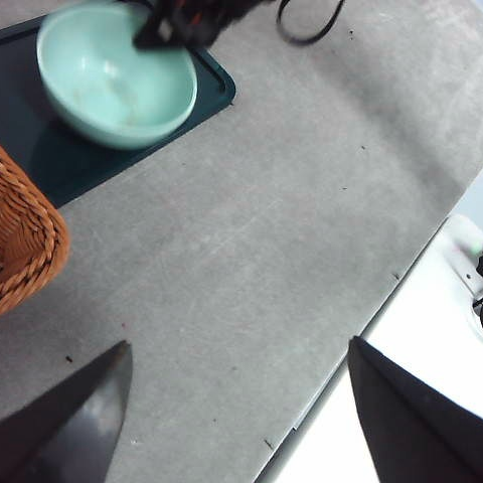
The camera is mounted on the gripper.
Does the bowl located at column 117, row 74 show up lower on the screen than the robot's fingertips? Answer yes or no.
no
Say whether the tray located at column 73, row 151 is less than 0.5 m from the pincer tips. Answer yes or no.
yes
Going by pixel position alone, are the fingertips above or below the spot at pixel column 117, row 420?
above
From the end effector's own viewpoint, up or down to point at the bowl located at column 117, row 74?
up
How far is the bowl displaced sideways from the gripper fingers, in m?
left 0.113 m
